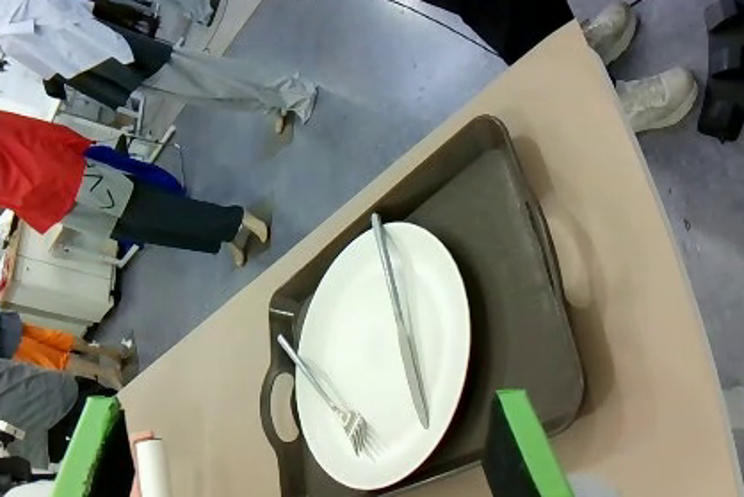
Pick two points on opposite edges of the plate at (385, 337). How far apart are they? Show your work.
Real span ≈ 25.2 cm
Edge pixels: (371, 488), (395, 226)
Span in the image = sqrt((395 - 371)^2 + (488 - 226)^2) = 263 px
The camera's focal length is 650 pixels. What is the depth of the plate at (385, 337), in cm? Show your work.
Distance = focal length * real span / span in the image = 650 * 25.2 / 263 = 62.3 cm
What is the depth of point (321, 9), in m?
2.857
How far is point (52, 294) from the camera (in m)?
4.310
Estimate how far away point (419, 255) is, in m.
0.597
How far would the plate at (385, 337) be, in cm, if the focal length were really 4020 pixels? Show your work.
Distance = focal length * real span / span in the image = 4020 * 25.2 / 263 = 385.2 cm
